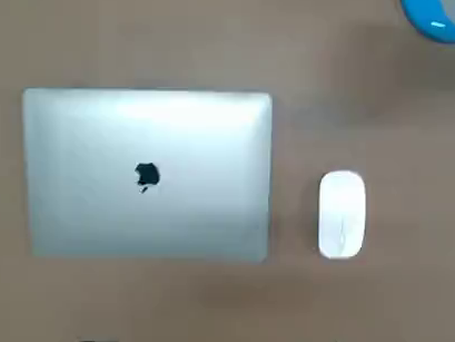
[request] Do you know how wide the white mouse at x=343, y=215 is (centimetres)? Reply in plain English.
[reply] For the white mouse at x=343, y=215, the width is 6.2 cm.
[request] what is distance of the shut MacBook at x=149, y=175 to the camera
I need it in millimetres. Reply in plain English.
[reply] The shut MacBook at x=149, y=175 has a depth from the camera of 540 mm.
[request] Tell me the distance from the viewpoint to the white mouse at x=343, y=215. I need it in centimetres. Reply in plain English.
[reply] The white mouse at x=343, y=215 is at a depth of 54.9 cm.
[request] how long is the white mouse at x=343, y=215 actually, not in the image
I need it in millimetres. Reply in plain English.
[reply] At its longest, the white mouse at x=343, y=215 measures roughly 114 mm.
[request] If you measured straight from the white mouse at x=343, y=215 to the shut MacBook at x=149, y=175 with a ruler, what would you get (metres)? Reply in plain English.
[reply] As the crow flies, the white mouse at x=343, y=215 to the shut MacBook at x=149, y=175 is 0.250 m.
